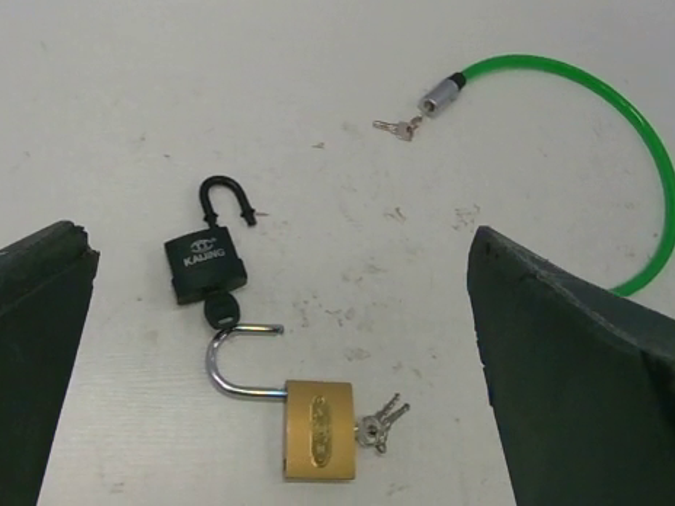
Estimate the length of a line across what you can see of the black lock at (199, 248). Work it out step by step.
Physical span ≈ 5.4 cm
Edge pixels: (166, 243), (235, 254)
Apparent span = √((235 − 166)² + (254 − 243)²) = 70 px
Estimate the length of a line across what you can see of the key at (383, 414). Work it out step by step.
Physical span ≈ 4.6 cm
Edge pixels: (366, 446), (395, 393)
Apparent span = √((395 − 366)² + (446 − 393)²) = 60 px
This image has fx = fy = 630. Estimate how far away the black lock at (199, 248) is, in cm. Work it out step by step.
Depth = focal length × physical span / apparent span = 630 × 5.4 / 70 = 48.6 cm
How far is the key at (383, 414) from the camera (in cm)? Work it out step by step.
Depth = focal length × physical span / apparent span = 630 × 4.6 / 60 = 48.3 cm
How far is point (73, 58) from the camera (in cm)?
58.4
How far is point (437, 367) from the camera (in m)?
0.51
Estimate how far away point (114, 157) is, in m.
0.54
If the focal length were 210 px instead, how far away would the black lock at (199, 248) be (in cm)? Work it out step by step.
Depth = focal length × physical span / apparent span = 210 × 5.4 / 70 = 16.2 cm
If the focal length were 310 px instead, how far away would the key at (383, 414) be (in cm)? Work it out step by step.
Depth = focal length × physical span / apparent span = 310 × 4.6 / 60 = 23.8 cm
